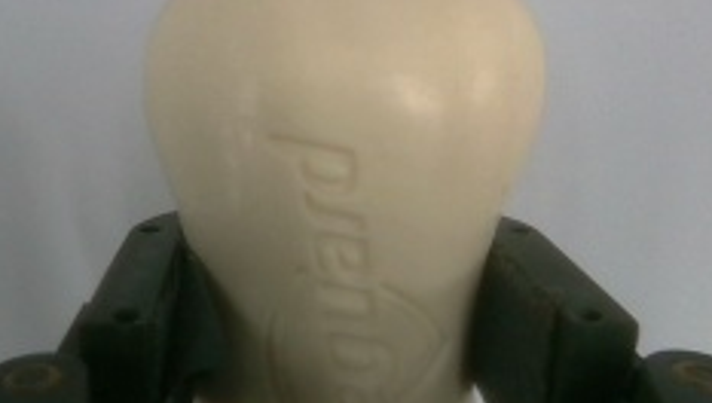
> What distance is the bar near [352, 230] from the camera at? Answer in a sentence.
The camera's distance to the bar near [352, 230] comes out to 7.8 cm.
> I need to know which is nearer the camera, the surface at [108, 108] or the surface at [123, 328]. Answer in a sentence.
Of the surface at [108, 108] and the surface at [123, 328], the one in front from the camera's view is the surface at [123, 328].
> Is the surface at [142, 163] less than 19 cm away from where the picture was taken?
Yes.
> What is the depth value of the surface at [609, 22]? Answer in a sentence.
The distance between the lens and the surface at [609, 22] is 16.5 cm.
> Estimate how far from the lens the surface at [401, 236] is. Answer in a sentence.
From the look of it, the surface at [401, 236] is 7.9 cm from the camera.
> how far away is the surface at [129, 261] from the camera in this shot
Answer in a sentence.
The distance between the lens and the surface at [129, 261] is 8.3 cm.
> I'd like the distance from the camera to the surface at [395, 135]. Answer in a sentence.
Relative to the camera, the surface at [395, 135] sits at a depth of 7.6 cm.
